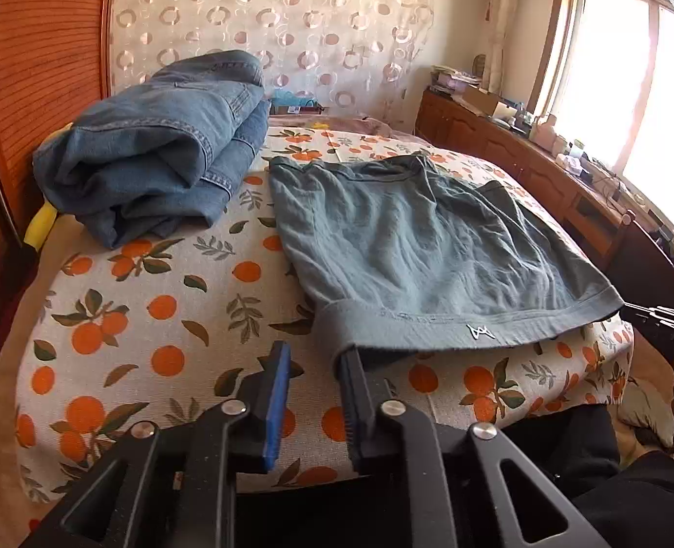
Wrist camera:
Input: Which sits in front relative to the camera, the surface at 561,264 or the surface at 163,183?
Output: The surface at 163,183.
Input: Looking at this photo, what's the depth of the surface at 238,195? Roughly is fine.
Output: Around 25 centimetres.
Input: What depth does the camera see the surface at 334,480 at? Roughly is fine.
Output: Around 11 centimetres.
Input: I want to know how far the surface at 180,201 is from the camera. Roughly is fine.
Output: Around 19 centimetres.
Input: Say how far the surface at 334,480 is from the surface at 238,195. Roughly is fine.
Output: Around 23 centimetres.
